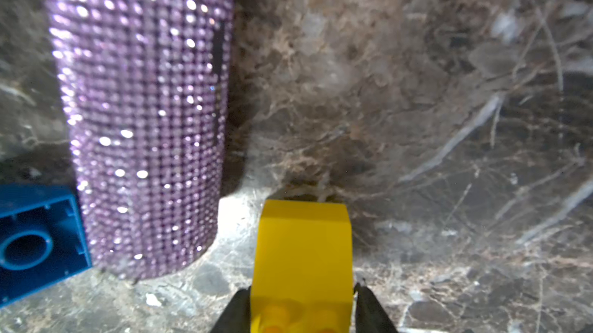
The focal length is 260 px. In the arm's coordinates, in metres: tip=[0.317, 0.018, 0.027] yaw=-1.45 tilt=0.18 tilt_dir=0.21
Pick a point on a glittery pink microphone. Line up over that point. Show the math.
Glittery pink microphone: pixel (142, 90)
Spot straight below the gripper: (300, 301)
Offset right in the picture ~ -0.033 m
Offset up in the picture ~ 0.071 m
Picture right, in the arm's axes = (cos(yaw), sin(yaw)) = (cos(-1.45), sin(-1.45)) = (0.121, -0.993)
Picture up, in the arm's axes = (-sin(yaw), cos(yaw)) = (0.993, 0.121)
Move = offset right * picture right + offset up * picture up = -0.033 * (0.121, -0.993) + 0.071 * (0.993, 0.121) = (0.067, 0.041) m
Target = tip + move = (0.317, 0.018) + (0.067, 0.041) = (0.384, 0.059) m
Distance to move = sqrt(0.067**2 + 0.041**2) = 0.079 m
Lined up to begin with (within 0.02 m)? 0.079 >= 0.02, so no
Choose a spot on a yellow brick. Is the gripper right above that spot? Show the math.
Yellow brick: pixel (303, 265)
Spot straight below the gripper: (300, 301)
Offset right in the picture ~ 0.001 m
Offset up in the picture ~ 0.018 m
Picture right, in the arm's axes = (cos(yaw), sin(yaw)) = (cos(-1.45), sin(-1.45)) = (0.121, -0.993)
Picture up, in the arm's axes = (-sin(yaw), cos(yaw)) = (0.993, 0.121)
Move = offset right * picture right + offset up * picture up = 0.001 * (0.121, -0.993) + 0.018 * (0.993, 0.121) = (0.018, 0.001) m
Target = tip + move = (0.317, 0.018) + (0.018, 0.001) = (0.335, 0.019) m
Distance to move = sqrt(0.018**2 + 0.001**2) = 0.018 m
Lined up (within 0.02 m)? 0.018 < 0.02, so yes
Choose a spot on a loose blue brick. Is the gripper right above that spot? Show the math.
Loose blue brick: pixel (11, 249)
Spot straight below the gripper: (300, 301)
Offset right in the picture ~ -0.104 m
Offset up in the picture ~ 0.019 m
Picture right, in the arm's axes = (cos(yaw), sin(yaw)) = (cos(-1.45), sin(-1.45)) = (0.121, -0.993)
Picture up, in the arm's axes = (-sin(yaw), cos(yaw)) = (0.993, 0.121)
Move = offset right * picture right + offset up * picture up = -0.104 * (0.121, -0.993) + 0.019 * (0.993, 0.121) = (0.006, 0.106) m
Target = tip + move = (0.317, 0.018) + (0.006, 0.106) = (0.323, 0.124) m
Distance to move = sqrt(0.006**2 + 0.106**2) = 0.106 m
Lined up (within 0.02 m)? 0.106 >= 0.02, so no
